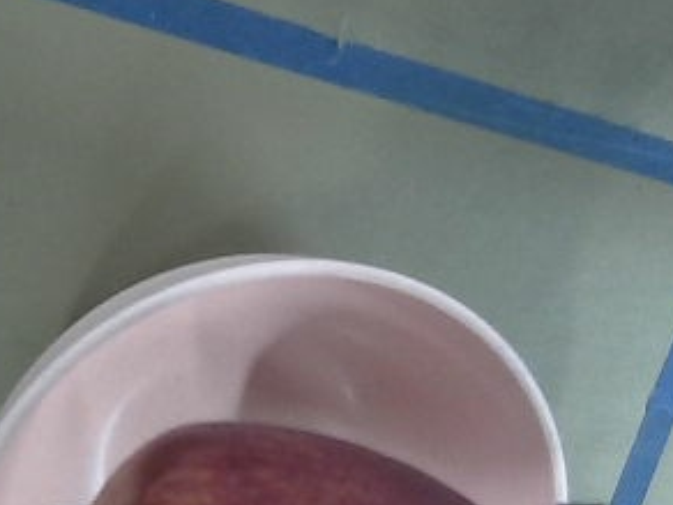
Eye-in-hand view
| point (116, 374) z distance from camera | 0.211 m. |
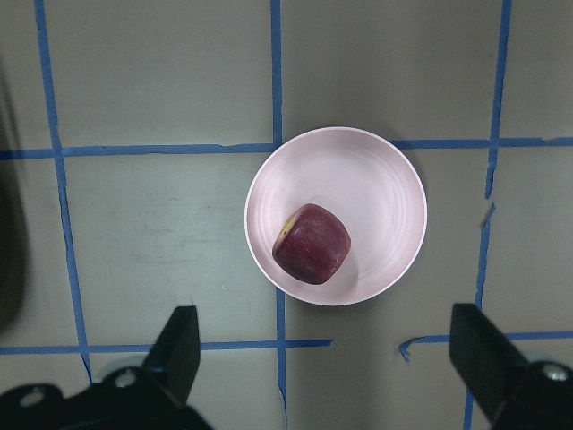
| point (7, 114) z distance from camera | 0.441 m. |
